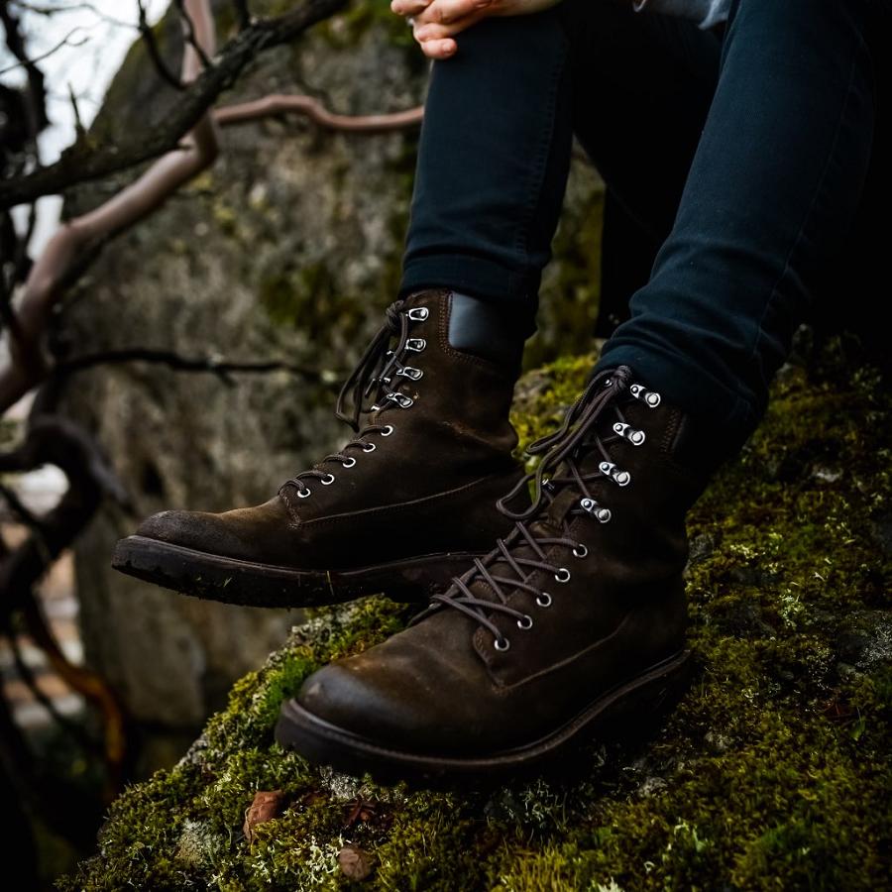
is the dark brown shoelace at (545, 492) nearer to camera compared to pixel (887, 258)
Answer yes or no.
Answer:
yes
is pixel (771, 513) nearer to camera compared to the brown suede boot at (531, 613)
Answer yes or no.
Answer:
no
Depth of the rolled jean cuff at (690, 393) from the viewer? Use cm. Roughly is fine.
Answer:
It's roughly 88 cm from the lens.
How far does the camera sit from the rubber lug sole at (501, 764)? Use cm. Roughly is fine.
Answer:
It's 83 cm away.
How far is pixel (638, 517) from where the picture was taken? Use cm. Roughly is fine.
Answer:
Close to 89 cm.
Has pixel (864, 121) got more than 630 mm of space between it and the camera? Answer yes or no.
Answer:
yes
